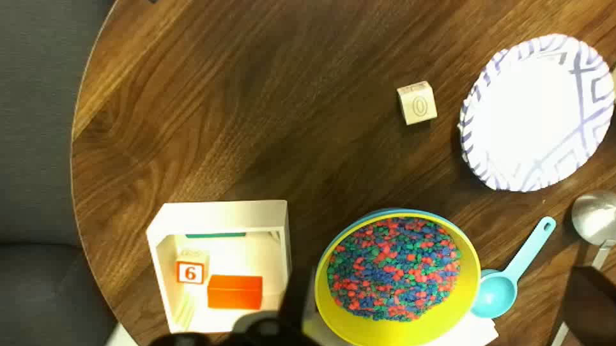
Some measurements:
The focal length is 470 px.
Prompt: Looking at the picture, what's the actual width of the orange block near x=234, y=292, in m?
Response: About 0.038m.

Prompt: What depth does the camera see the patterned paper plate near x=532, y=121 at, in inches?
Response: About 18.6in.

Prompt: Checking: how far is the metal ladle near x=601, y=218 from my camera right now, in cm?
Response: About 51.5cm.

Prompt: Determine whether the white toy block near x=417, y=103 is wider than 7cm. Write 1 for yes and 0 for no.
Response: 0

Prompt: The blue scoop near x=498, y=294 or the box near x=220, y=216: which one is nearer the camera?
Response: The box.

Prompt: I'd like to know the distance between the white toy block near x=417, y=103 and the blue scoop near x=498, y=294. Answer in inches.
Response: About 10.7in.

